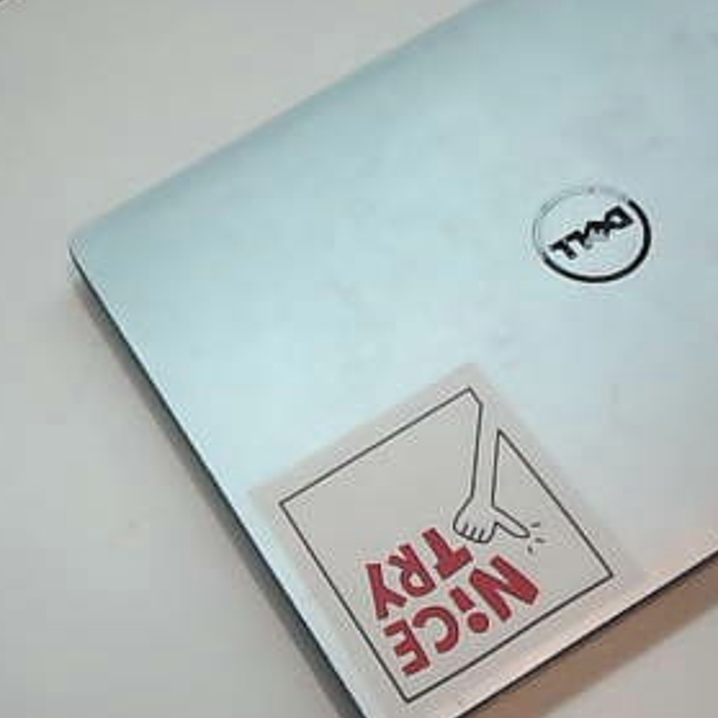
Let's figure out how wide the round logo is.
4.0 cm.
What's the depth of the round logo in this frame?
42.1 cm.
